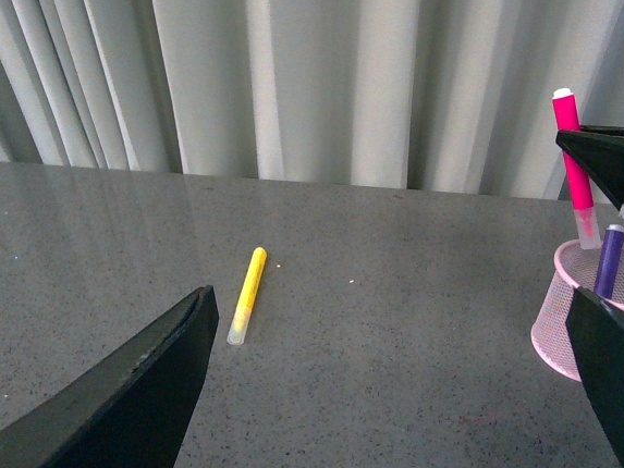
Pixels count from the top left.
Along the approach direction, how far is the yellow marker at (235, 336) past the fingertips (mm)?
The along-axis distance from the fingertips to the yellow marker at (235, 336) works out to 217 mm.
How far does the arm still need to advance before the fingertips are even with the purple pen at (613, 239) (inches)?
Along the tool axis, the purple pen at (613, 239) sits beyond the tool tip by 9.0 in.
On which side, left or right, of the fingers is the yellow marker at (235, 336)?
To center on the yellow marker at (235, 336), the arm must translate left.
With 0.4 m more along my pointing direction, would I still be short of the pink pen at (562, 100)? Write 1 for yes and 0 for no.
0
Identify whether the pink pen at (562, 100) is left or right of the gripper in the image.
In the photo, the pink pen at (562, 100) is found to the right of the gripper.
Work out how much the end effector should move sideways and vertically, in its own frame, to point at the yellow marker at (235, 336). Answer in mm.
The alignment correction needed for the yellow marker at (235, 336) in the gripper's frame is 114 mm to the left and 234 mm down.
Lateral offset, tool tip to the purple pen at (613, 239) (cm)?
Lining my fingers up with the purple pen at (613, 239) takes a sideways move of 21.8 cm to the right.
